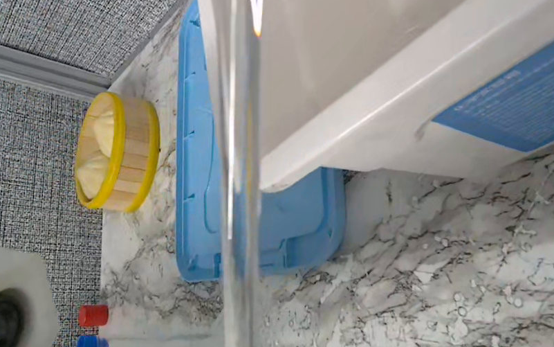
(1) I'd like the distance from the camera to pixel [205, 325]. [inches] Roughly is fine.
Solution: 19 inches
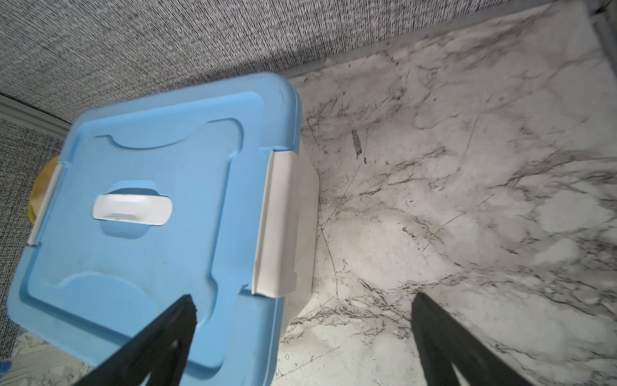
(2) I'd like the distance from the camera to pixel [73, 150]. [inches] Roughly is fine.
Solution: 11 inches
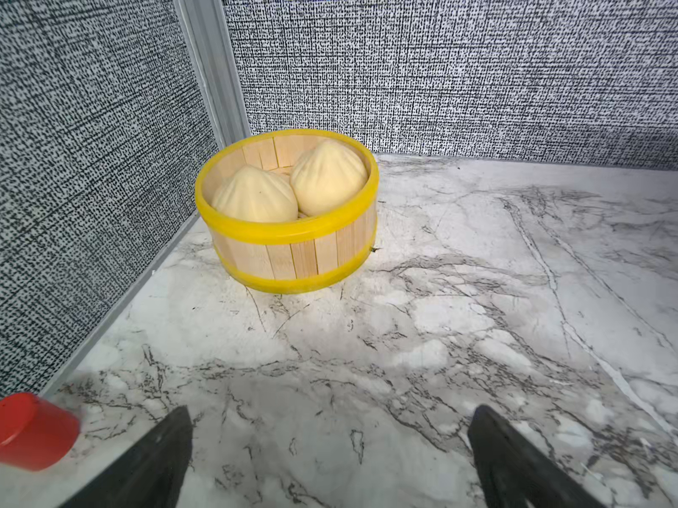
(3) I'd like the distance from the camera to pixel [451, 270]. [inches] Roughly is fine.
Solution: 10 inches
